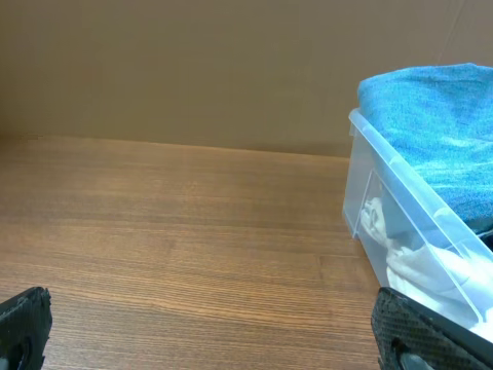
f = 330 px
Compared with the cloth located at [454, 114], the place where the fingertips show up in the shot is lower.
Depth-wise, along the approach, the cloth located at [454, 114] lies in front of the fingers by 28.0 centimetres.
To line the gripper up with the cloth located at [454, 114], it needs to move 25.7 centimetres right.
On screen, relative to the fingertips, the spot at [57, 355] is lower.
